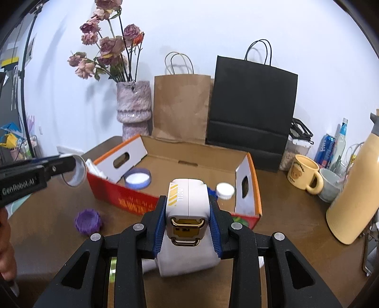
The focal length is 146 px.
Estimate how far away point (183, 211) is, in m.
0.097
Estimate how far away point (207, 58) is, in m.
0.407
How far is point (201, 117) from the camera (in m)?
0.447
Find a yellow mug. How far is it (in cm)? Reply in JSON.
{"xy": [303, 175], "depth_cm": 31.8}
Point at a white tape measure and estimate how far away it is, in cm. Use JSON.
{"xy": [187, 208], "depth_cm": 9.9}
